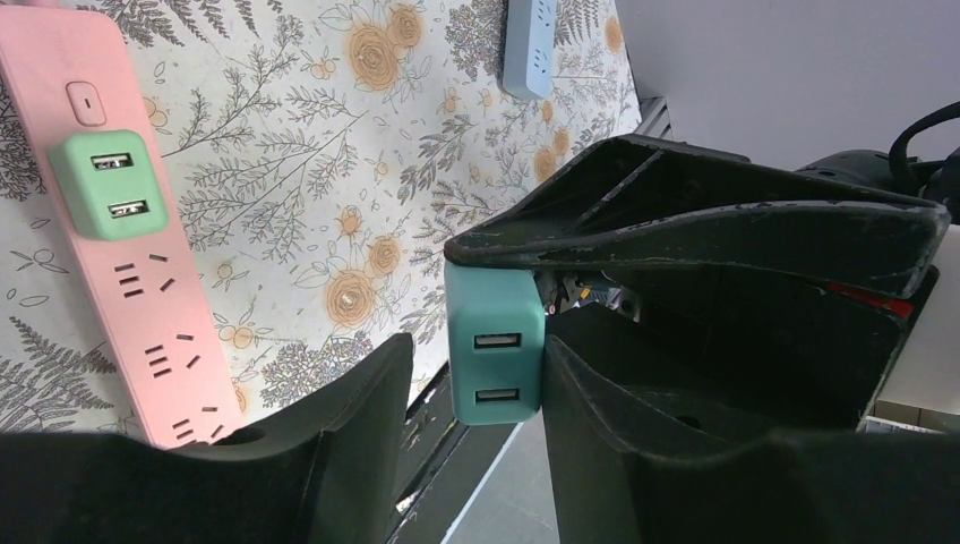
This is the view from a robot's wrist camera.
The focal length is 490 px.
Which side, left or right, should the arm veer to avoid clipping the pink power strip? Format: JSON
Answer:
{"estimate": "right"}
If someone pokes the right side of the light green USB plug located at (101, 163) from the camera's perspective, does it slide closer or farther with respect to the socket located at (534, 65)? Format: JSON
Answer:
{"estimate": "farther"}
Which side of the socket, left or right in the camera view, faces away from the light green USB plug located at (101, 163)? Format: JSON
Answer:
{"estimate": "right"}
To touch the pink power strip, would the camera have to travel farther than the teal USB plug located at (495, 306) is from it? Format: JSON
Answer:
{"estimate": "yes"}
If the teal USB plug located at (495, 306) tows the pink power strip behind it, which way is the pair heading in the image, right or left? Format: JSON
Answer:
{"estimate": "right"}
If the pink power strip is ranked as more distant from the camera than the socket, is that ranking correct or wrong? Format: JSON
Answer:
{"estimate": "wrong"}
